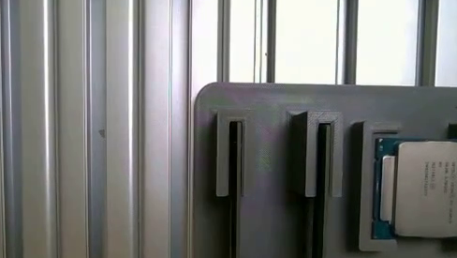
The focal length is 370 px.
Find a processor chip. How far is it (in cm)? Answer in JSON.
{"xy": [436, 204], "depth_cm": 16.1}
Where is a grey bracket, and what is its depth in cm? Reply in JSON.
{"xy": [374, 129], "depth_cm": 16.2}
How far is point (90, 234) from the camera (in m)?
0.18
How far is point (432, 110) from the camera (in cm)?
17.3
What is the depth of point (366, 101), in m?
0.17
